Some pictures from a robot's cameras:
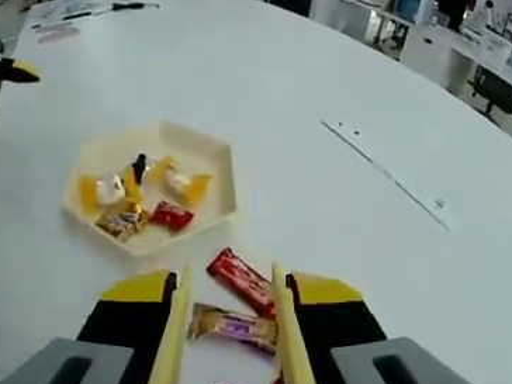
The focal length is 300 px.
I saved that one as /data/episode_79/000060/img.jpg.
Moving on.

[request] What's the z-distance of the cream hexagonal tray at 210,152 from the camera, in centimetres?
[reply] 39.6
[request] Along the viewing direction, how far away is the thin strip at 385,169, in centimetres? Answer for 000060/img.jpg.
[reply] 45.9
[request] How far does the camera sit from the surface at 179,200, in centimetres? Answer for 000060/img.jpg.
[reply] 34.2
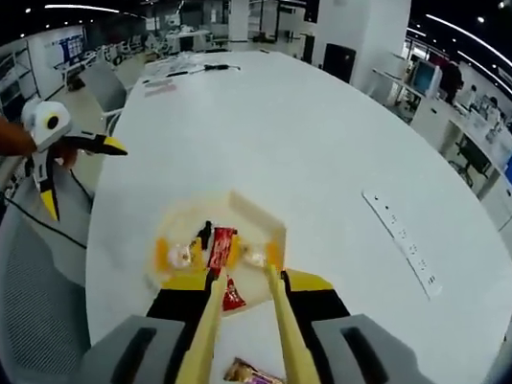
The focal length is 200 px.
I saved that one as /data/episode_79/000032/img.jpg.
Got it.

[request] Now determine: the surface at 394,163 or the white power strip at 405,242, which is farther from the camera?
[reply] surface at 394,163
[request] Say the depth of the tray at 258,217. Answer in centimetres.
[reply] 33.0
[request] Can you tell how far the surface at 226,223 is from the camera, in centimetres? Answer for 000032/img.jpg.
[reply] 33.8
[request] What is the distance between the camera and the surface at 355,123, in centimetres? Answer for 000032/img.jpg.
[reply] 64.8
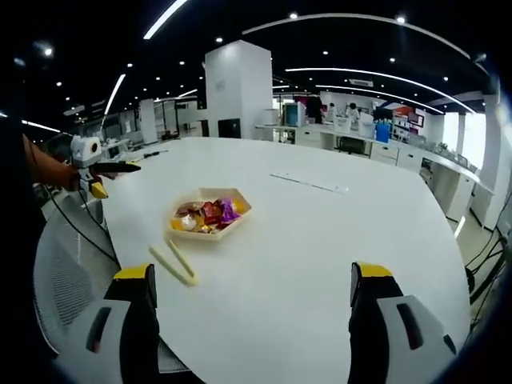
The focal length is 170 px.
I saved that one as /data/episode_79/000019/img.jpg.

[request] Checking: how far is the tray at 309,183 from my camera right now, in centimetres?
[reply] 57.2
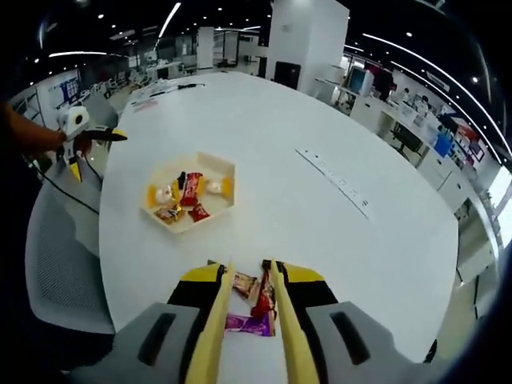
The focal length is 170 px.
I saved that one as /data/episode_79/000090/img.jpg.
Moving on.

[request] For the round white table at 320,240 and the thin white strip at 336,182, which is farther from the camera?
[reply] thin white strip
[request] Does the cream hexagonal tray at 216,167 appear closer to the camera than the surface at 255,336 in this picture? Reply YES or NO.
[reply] NO.
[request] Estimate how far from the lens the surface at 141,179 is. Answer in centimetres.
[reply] 36.6
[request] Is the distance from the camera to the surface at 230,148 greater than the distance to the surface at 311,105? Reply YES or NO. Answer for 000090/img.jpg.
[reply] NO.
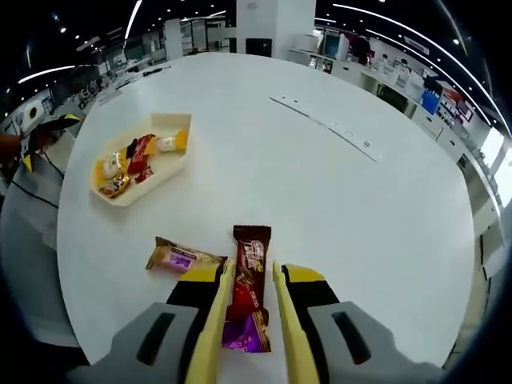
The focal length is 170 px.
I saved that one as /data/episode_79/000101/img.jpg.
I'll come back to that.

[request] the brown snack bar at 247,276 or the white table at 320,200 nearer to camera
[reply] brown snack bar
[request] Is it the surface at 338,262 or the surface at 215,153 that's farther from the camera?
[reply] surface at 215,153
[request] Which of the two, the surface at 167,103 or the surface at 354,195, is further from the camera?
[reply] surface at 167,103
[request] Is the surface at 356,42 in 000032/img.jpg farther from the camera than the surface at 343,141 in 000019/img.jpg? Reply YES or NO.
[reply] NO.
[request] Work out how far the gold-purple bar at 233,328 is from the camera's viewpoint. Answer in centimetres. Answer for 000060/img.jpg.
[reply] 24.1
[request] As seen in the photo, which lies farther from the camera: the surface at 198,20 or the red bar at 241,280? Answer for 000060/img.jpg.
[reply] surface at 198,20
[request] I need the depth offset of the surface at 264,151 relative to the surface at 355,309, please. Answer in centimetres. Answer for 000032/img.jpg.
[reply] 23.5
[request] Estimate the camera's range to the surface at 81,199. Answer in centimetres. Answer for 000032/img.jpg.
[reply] 32.4
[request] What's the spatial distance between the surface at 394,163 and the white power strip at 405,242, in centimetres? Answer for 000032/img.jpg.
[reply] 27.9
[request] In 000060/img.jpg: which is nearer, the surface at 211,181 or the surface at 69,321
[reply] surface at 69,321
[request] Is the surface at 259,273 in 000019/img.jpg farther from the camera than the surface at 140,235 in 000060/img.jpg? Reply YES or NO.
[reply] NO.
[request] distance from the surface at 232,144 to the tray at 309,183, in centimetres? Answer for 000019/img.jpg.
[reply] 85.2
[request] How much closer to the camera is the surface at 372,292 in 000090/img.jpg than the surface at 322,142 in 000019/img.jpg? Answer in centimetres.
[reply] 213.7
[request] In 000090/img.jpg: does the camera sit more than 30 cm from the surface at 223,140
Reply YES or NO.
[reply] YES.
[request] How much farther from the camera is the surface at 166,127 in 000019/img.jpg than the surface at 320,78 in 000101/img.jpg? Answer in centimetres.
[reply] 497.1
